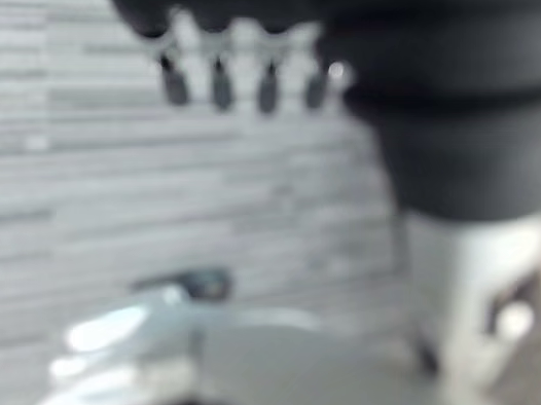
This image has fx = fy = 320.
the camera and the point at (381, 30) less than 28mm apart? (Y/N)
N
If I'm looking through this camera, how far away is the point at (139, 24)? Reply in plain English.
In camera coordinates, the point at (139, 24) has a depth of 95mm.
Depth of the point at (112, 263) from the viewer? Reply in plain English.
The camera is separated from the point at (112, 263) by 474mm.
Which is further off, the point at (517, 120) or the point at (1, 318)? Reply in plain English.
Of the point at (517, 120) and the point at (1, 318), the more remote from the camera is the point at (1, 318).
